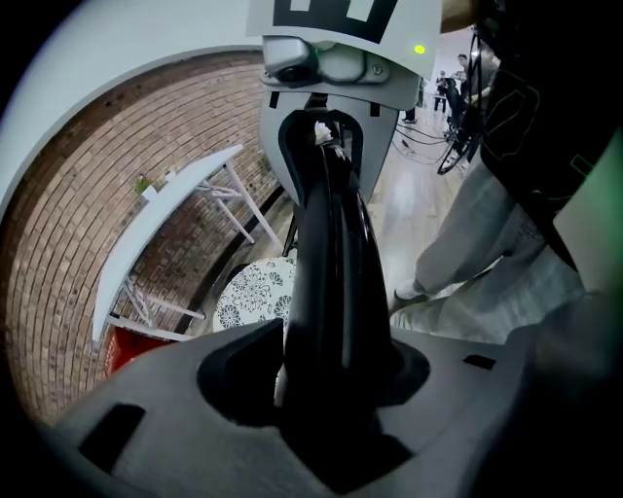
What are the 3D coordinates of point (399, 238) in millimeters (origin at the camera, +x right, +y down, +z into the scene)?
(627, -72, 956)

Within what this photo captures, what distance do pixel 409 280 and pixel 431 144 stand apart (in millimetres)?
2456

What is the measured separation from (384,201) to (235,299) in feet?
4.276

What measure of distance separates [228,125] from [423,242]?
5.519ft

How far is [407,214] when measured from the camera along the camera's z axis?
1.059 metres

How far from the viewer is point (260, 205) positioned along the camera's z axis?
4.518 feet

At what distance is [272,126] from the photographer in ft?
0.321

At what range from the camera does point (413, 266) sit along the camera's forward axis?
82.6cm

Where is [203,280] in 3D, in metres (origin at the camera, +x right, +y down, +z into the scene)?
(-0.861, 0.255, 1.003)

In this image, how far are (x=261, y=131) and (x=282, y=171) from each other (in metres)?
0.041

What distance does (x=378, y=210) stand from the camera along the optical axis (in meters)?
1.141

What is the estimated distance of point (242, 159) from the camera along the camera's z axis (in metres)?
1.041

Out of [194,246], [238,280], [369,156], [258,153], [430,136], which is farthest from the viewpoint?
[430,136]

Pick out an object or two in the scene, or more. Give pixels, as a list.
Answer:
- cushion [255,293]

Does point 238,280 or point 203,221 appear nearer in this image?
point 238,280

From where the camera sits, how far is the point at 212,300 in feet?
3.267

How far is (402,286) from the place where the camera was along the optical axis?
2.455ft

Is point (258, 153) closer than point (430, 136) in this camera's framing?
Yes
